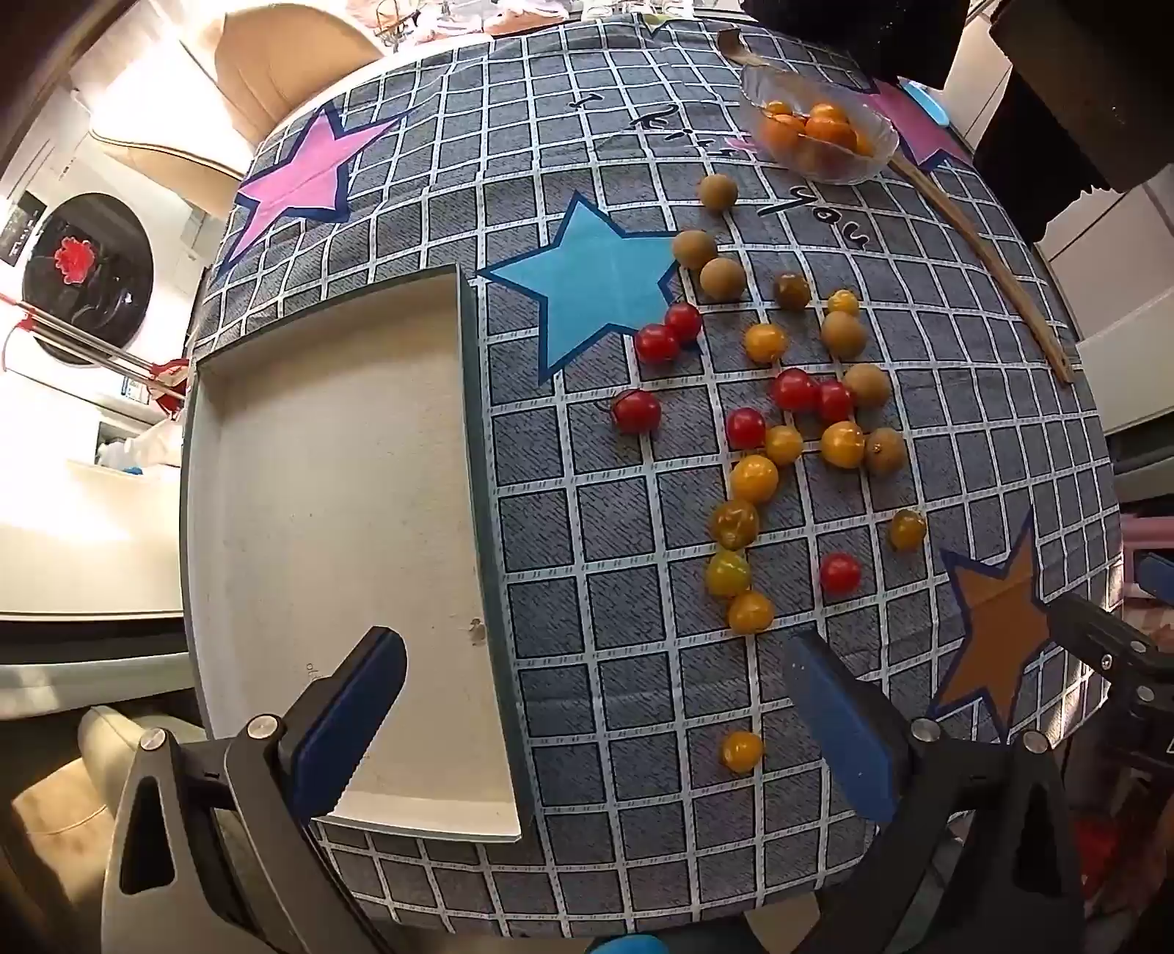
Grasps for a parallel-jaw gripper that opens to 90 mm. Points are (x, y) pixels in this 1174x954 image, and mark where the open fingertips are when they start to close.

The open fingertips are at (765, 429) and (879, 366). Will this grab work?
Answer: No

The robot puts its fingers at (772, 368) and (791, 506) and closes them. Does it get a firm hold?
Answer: No

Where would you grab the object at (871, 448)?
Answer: [[819, 368], [846, 486]]

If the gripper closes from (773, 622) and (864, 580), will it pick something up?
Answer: No

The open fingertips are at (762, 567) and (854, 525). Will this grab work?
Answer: No

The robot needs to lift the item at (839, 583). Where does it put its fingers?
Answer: [[831, 614], [835, 531]]

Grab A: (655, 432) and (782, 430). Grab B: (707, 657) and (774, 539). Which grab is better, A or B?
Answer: B

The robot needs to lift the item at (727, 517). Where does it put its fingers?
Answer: [[685, 543], [773, 545]]

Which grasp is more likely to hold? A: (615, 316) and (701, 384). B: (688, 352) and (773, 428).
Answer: A

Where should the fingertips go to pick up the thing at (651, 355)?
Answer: [[638, 313], [699, 365]]

